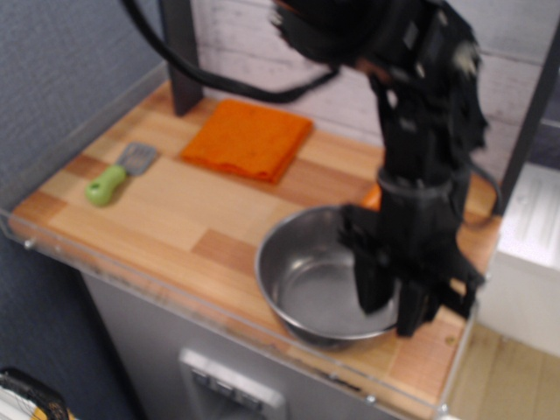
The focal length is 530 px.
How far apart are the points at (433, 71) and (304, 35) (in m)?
0.069
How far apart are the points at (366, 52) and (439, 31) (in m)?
0.052
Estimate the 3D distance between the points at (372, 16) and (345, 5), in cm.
1.0
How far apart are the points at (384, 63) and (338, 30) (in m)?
0.039
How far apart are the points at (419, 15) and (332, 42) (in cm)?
5.6
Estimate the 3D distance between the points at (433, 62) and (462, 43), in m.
0.022
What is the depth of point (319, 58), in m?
0.196
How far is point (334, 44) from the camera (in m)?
0.188
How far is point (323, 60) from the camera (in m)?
0.195
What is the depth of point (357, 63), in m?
0.221
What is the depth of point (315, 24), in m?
0.176
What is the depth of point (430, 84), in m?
0.235
